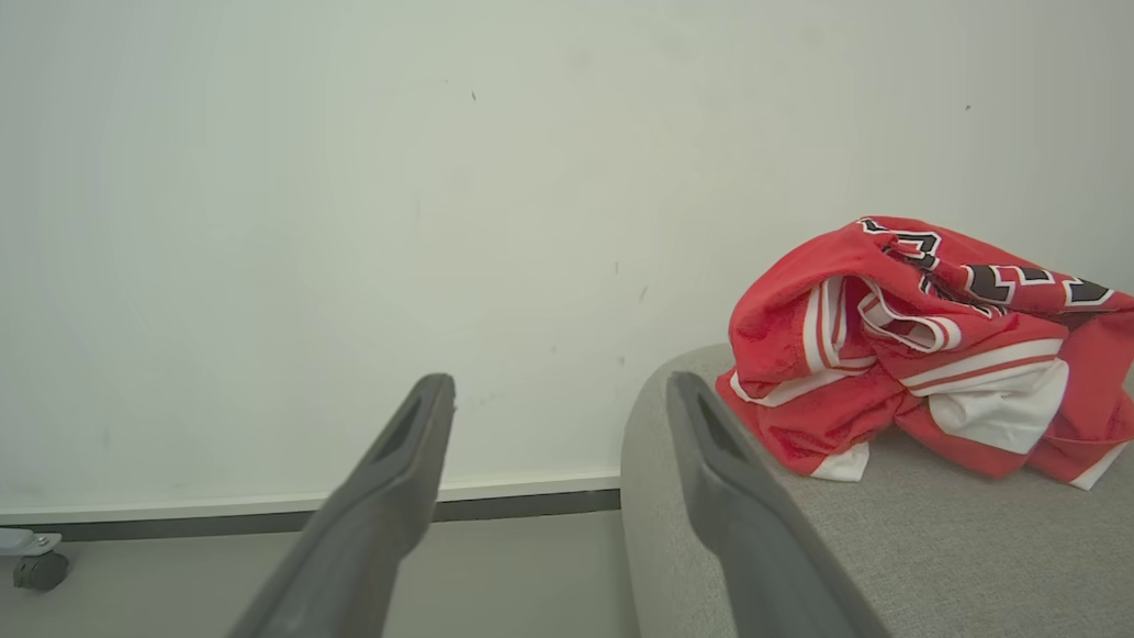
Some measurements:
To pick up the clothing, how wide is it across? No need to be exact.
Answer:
14 cm.
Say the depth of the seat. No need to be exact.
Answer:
25 cm.
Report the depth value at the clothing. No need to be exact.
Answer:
29 cm.
